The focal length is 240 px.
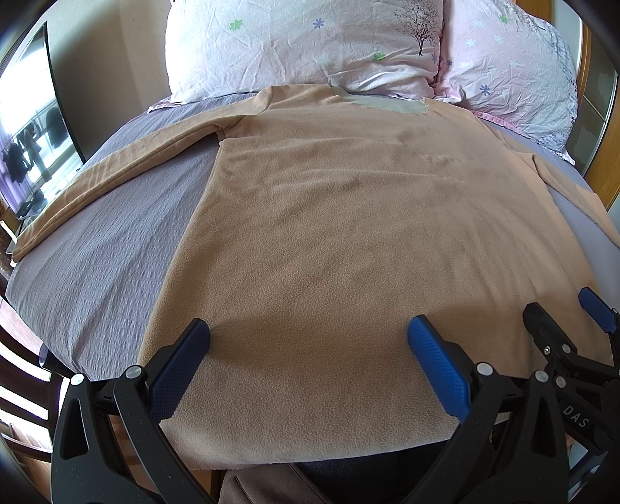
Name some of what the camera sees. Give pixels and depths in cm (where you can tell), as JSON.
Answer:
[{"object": "grey-lilac sheet", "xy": [97, 264]}, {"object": "tan long-sleeved fleece shirt", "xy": [349, 240], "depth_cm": 14.6}]

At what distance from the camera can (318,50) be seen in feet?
0.94

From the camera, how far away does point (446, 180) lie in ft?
0.62

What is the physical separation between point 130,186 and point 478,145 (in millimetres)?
441

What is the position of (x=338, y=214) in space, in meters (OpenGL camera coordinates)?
(0.021, 0.026, -0.159)

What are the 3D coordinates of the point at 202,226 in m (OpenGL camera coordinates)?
(-0.070, 0.017, -0.149)

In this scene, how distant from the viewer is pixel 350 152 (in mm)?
206

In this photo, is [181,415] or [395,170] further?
[395,170]

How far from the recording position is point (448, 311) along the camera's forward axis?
0.380ft

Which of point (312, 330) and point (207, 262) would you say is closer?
point (312, 330)

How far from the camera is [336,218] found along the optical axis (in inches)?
6.17

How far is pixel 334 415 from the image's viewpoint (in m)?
0.09

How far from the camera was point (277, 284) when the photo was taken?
0.13 m

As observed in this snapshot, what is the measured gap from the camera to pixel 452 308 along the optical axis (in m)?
0.12

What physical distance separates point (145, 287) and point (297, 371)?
0.352ft

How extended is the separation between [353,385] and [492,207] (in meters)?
0.20

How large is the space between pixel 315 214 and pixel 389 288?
0.227ft
